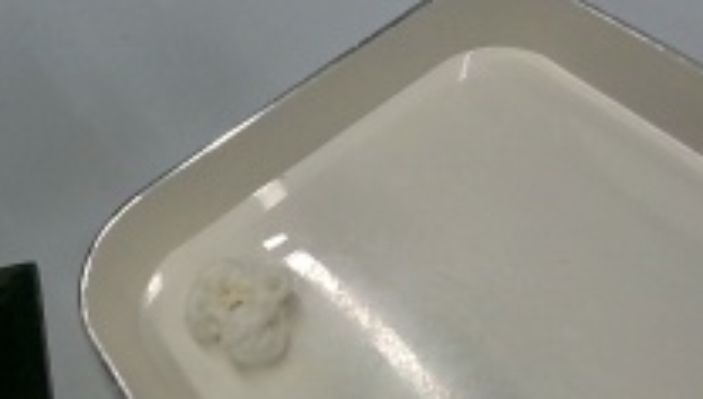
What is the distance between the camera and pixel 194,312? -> 17 cm
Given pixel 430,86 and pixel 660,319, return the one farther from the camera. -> Pixel 430,86
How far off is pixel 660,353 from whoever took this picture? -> 15 cm
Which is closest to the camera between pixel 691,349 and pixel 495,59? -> Pixel 691,349
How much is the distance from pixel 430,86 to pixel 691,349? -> 10 cm
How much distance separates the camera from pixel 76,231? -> 20 cm
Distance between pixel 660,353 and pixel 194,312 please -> 10 cm
